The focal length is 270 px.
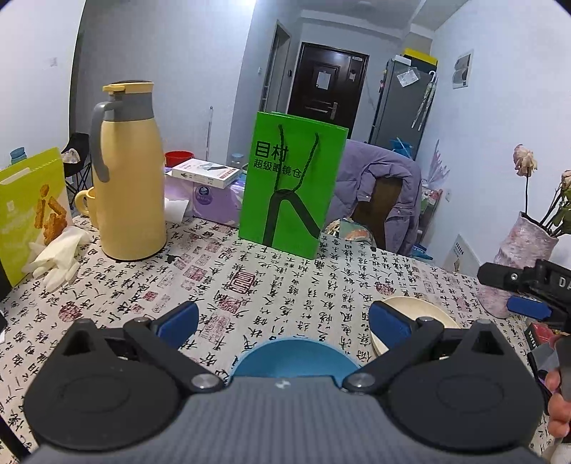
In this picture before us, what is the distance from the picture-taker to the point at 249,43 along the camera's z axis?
7.210ft

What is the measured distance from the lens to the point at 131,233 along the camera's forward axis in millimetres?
413

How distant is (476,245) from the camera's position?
3.836 feet

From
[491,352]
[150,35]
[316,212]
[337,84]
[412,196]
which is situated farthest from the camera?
[337,84]

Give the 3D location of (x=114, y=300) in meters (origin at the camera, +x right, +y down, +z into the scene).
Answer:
(-0.261, 0.097, 0.343)

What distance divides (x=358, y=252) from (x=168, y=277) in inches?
16.76

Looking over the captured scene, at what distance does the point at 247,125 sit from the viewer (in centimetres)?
300.4

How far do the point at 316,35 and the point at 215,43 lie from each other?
8.000ft

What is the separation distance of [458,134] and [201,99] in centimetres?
245.7

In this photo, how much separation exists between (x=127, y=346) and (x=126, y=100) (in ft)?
1.284

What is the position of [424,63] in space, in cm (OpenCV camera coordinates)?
(157.7, -195.0, 220.8)

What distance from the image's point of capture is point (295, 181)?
497mm

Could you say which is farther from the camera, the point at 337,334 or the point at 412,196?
the point at 412,196

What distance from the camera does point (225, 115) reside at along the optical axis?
2506 millimetres

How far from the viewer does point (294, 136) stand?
1.514ft

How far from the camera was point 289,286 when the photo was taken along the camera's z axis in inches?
18.51

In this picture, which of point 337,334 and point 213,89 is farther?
point 213,89

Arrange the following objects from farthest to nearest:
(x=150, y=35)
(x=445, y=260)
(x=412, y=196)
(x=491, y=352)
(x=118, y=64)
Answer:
1. (x=118, y=64)
2. (x=150, y=35)
3. (x=445, y=260)
4. (x=412, y=196)
5. (x=491, y=352)

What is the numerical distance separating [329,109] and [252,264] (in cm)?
443.8

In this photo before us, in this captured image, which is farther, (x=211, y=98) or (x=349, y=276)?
(x=211, y=98)

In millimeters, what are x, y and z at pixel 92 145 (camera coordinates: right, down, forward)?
(-270, -130, 290)

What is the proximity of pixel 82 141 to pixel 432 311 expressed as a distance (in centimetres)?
263.1

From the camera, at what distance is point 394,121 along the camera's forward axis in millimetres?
2559
